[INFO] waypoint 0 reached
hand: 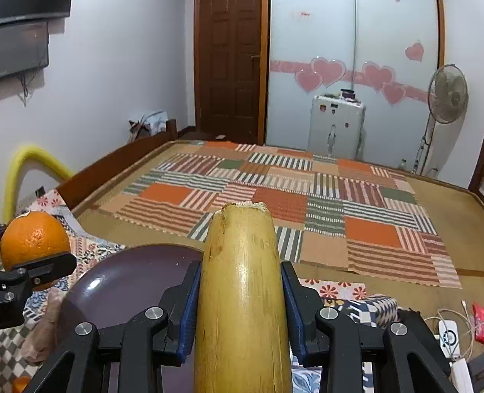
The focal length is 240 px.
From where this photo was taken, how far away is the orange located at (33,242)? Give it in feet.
The orange located at (33,242) sits about 0.4 feet away.
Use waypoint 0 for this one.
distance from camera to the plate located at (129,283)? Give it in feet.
The depth is 0.8 feet.
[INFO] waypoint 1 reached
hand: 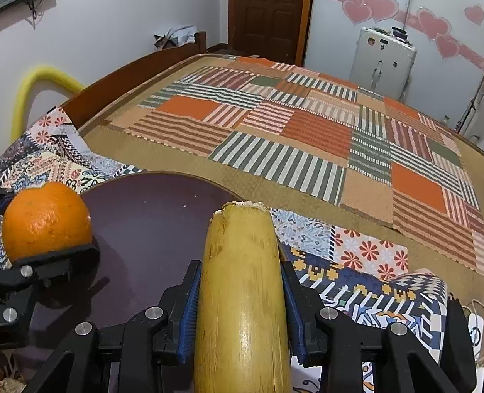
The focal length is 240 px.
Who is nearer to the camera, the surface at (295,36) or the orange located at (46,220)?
The orange located at (46,220) sits closer.
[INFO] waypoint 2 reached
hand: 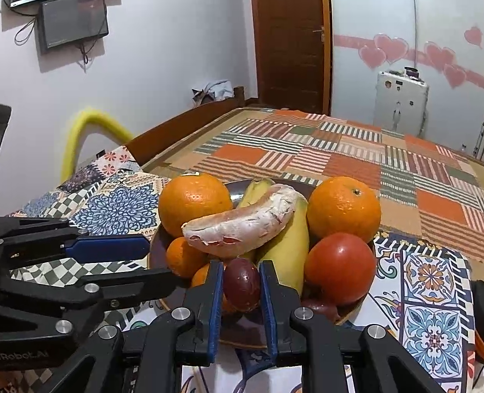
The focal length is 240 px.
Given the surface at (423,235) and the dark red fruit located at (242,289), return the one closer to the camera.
The dark red fruit located at (242,289), it seems.
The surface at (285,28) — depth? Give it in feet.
That's 6.9 feet.
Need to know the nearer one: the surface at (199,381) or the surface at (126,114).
The surface at (199,381), by the look of it.
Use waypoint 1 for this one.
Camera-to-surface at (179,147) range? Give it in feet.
1.8 feet or so.
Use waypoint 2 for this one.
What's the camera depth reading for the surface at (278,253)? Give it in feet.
Approximately 0.5 feet.
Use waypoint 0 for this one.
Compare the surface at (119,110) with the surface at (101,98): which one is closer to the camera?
The surface at (101,98), by the look of it.
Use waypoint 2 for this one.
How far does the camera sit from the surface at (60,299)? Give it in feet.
It's 0.2 feet away.
